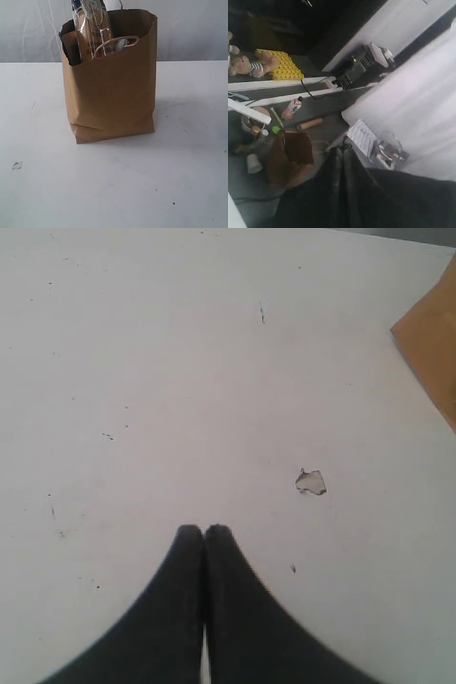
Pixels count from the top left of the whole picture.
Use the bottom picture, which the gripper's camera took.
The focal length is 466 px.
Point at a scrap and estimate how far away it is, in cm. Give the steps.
Location: (310, 480)
Opposite edges: (296, 479), (324, 483)
Apparent span = sqrt((324 - 296)^2 + (483 - 479)^2) = 28 px
Real span: about 1.9 cm
Depth = focal length * real span / apparent span = 466 * 1.9 / 28 = 31.6 cm
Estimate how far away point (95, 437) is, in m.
0.32
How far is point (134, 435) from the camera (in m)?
0.32
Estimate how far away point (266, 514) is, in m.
0.29
